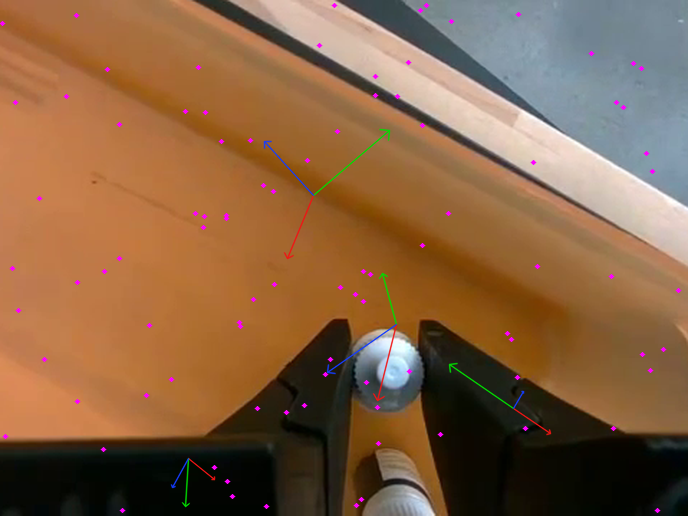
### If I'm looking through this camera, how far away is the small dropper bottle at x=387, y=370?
9.4 cm

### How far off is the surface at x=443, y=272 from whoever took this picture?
13.8 cm

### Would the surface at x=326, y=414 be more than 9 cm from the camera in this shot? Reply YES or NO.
NO

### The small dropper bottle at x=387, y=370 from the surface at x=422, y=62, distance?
9.4 cm

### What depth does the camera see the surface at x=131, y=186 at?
13.5 cm

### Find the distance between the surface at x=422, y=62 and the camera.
13.9 cm

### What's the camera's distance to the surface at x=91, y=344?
13.4 cm

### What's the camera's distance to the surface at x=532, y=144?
14.0 cm

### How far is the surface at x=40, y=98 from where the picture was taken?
13.5 cm

